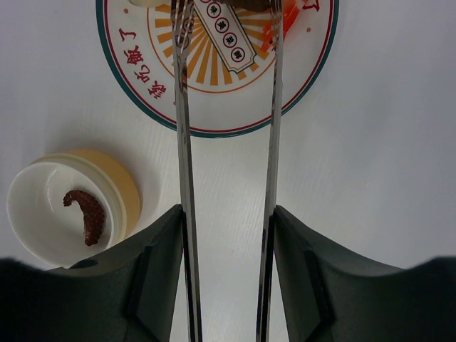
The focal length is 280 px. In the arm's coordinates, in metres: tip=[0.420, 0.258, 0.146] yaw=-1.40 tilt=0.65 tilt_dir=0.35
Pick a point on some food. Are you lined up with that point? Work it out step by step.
Food: pixel (92, 210)
Spot straight below the gripper: (247, 162)
Error right in the picture: about -0.156 m
Error up in the picture: about -0.047 m
Picture right, in the arm's axes = (cos(yaw), sin(yaw)) = (cos(-1.40), sin(-1.40)) = (0.170, -0.985)
Picture up, in the arm's axes = (-sin(yaw), cos(yaw)) = (0.985, 0.170)
Move = error right * picture right + error up * picture up = -0.156 * (0.170, -0.985) + (-0.047) * (0.985, 0.170) = (-0.073, 0.146) m
Goal = tip + move = (0.420, 0.258) + (-0.073, 0.146) = (0.347, 0.404) m
Length of the move = sqrt((-0.073)^2 + 0.146^2) = 0.163 m
Lined up (within 0.02 m)? 0.163 >= 0.02, so no
